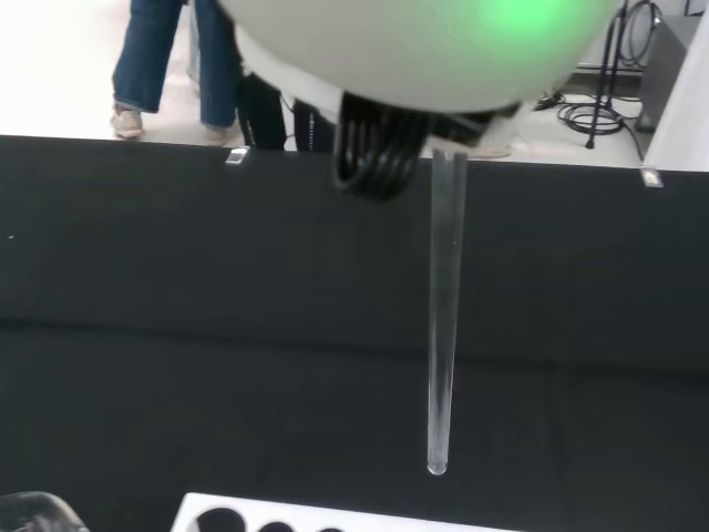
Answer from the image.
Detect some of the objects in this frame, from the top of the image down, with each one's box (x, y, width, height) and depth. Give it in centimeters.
gray box: [638, 17, 63, 113]; 217.2 cm
silver metal clip: [226, 146, 24, 19]; 84.9 cm
silver metal clip: [640, 166, 24, 22]; 81.6 cm

